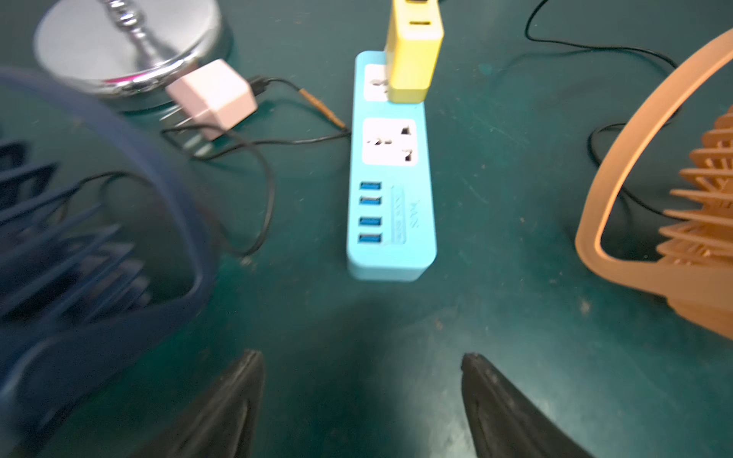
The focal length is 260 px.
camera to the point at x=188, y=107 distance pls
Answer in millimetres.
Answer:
183 mm.
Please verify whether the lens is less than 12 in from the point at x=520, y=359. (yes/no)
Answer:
Yes.
